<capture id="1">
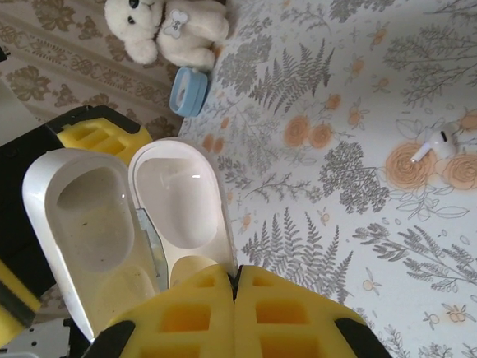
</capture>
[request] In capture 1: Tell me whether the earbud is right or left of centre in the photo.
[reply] right
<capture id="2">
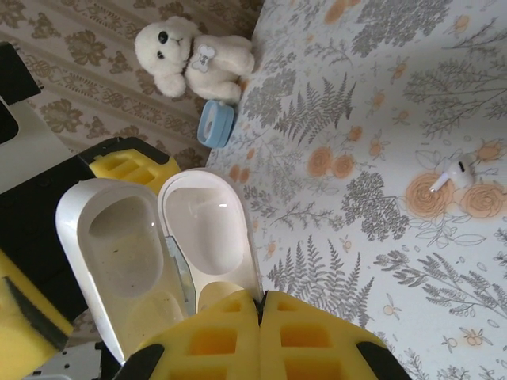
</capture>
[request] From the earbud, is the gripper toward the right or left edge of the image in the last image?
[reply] left
